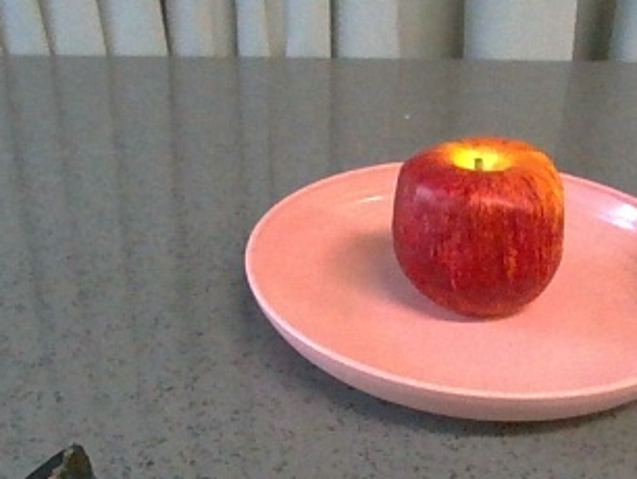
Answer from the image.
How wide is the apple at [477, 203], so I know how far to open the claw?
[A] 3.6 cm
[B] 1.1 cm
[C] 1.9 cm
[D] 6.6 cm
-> D
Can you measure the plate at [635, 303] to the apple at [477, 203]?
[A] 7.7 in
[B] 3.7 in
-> B
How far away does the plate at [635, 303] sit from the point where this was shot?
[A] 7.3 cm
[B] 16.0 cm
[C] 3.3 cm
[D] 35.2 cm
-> D
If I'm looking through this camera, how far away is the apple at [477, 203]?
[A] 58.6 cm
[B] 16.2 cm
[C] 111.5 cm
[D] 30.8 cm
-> D
